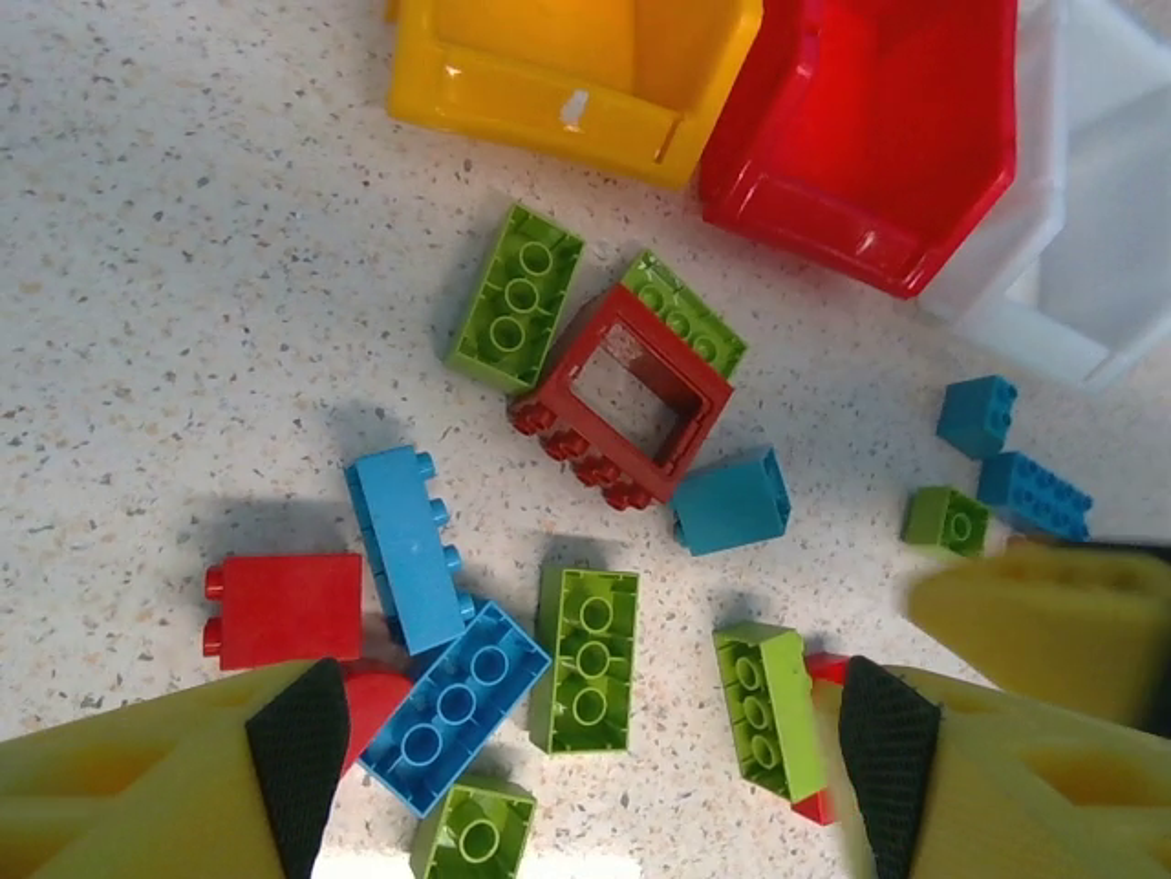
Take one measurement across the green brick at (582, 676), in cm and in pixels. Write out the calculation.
Real size ≈ 6.3 cm
Endpoints: (577, 751), (590, 571)
Apparent size = √((590 − 577)² + (751 − 571)²) = 180 px
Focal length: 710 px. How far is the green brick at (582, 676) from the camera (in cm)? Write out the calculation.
Depth = focal length × real size / apparent size = 710 × 6.3 / 180 = 24.9 cm
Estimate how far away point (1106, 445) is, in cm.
44.0
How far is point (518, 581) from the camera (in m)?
0.269
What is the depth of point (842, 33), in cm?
37.9
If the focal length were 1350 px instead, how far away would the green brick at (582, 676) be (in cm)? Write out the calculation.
Depth = focal length × real size / apparent size = 1350 × 6.3 / 180 = 47.2 cm
